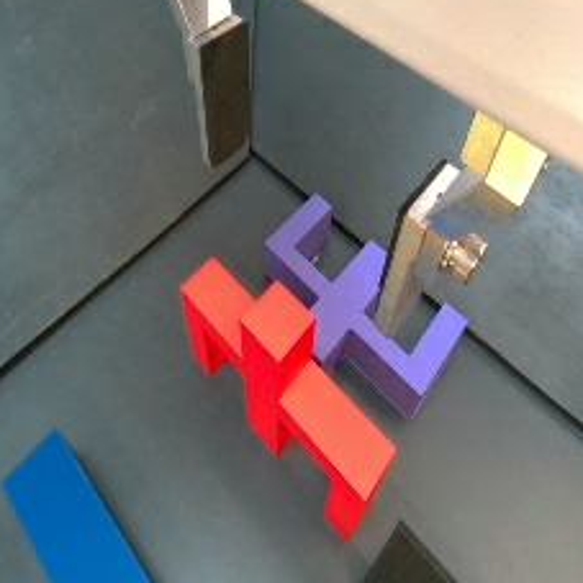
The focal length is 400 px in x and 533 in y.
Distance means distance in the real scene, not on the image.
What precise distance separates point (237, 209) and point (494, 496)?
28.5 centimetres

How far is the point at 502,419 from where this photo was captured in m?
0.306

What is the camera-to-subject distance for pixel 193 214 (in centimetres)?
39.9

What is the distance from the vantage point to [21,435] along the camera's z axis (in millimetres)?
285

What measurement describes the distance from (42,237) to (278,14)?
28.1 centimetres

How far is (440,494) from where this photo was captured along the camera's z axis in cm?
27.9

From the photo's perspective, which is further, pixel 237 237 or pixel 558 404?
pixel 237 237

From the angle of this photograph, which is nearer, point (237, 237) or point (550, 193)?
point (550, 193)

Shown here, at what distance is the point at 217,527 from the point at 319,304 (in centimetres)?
14.1

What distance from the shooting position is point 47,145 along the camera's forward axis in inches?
12.48

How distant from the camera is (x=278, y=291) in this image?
230mm

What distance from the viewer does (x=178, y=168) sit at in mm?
386

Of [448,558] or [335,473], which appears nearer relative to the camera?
[335,473]

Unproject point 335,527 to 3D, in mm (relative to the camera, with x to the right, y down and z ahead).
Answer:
(29, 117, 265)

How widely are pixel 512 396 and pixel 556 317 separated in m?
0.055

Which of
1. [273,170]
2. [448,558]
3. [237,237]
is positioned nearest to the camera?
[448,558]

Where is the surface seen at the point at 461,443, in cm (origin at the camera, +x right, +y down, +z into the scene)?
(12.4, 8.3, 29.7)

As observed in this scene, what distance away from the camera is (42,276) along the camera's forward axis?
317 mm

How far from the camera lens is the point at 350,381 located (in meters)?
0.317

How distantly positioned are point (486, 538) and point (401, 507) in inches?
2.18

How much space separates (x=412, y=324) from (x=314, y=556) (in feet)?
0.533

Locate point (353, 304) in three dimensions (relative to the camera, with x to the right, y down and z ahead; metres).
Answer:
(0.047, 0.008, 0.315)

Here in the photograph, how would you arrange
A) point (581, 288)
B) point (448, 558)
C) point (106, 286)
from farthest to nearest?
1. point (106, 286)
2. point (581, 288)
3. point (448, 558)
